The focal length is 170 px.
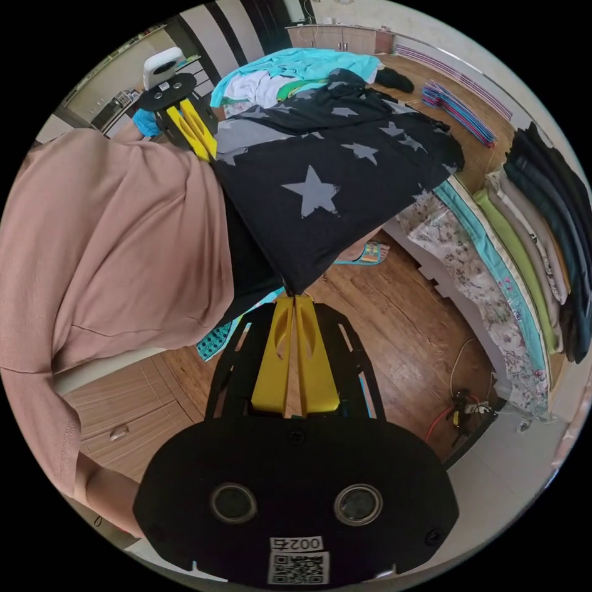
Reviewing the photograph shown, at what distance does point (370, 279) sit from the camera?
0.92m

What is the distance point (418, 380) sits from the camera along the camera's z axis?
81.7cm

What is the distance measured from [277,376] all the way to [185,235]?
0.22 m

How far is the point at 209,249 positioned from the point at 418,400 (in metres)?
1.27

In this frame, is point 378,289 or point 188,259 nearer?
point 188,259

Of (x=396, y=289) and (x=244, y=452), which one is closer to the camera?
(x=244, y=452)

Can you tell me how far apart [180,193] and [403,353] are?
3.672ft

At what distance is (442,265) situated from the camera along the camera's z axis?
24.69 inches

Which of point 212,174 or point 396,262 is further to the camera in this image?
point 396,262

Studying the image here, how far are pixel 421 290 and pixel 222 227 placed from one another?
1.05 meters

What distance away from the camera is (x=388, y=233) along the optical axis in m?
0.84

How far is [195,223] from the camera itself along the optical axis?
7.96 inches

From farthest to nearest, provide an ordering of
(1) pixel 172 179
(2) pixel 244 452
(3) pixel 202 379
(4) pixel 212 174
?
1. (3) pixel 202 379
2. (4) pixel 212 174
3. (1) pixel 172 179
4. (2) pixel 244 452

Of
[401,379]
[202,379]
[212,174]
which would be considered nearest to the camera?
[212,174]

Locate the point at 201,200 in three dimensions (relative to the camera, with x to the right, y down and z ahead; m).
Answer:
(-0.132, -0.133, 0.203)

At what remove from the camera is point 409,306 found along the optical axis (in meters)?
0.87

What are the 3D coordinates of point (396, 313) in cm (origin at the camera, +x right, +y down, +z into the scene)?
(55.9, 9.6, 88.0)

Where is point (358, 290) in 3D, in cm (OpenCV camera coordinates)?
(34.1, -3.2, 92.7)

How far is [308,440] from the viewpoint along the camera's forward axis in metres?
0.04

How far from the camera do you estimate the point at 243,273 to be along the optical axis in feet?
0.86

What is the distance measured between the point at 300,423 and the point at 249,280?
250mm

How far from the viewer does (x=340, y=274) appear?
95.1cm

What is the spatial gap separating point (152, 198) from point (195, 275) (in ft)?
0.40
